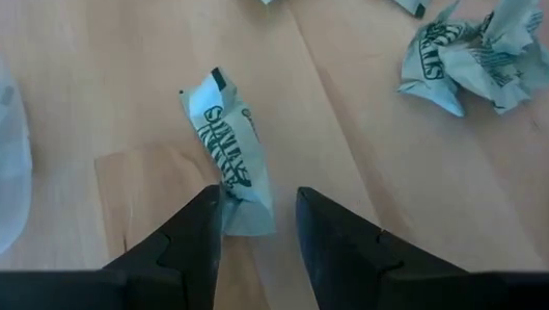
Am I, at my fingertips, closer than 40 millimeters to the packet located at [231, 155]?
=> yes
